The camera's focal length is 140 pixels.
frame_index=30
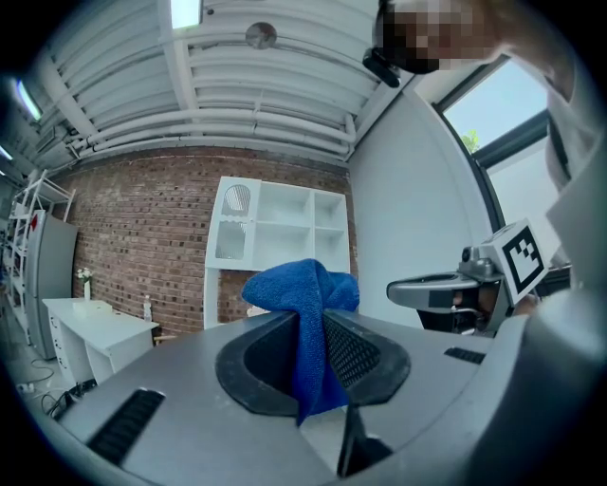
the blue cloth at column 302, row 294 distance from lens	0.11 meters
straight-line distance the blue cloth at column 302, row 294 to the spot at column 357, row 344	0.05 meters
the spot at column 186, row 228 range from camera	1.02 meters
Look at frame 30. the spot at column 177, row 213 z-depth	1.02 meters
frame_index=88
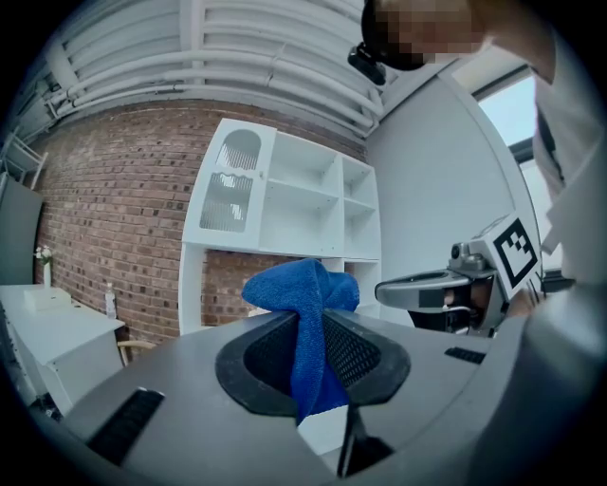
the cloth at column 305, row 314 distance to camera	0.10 meters
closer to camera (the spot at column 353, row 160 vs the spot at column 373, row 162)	The spot at column 353, row 160
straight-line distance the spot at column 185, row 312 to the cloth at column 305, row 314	0.63 meters
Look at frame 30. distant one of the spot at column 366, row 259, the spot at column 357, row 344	The spot at column 366, row 259
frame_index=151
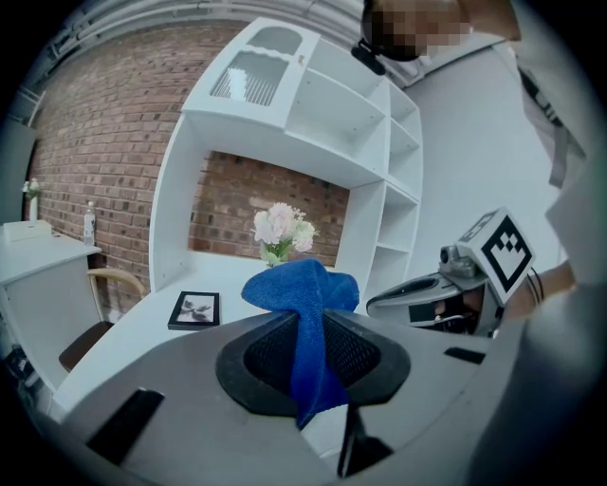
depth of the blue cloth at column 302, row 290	0.11 meters
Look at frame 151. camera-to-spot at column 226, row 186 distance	0.57 meters
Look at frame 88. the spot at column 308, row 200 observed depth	0.79 meters
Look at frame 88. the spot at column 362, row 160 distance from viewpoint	1.33 meters
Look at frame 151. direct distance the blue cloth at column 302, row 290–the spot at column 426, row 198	1.20 meters
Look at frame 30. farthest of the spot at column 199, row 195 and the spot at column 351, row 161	The spot at column 351, row 161
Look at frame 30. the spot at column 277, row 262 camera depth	1.14 meters
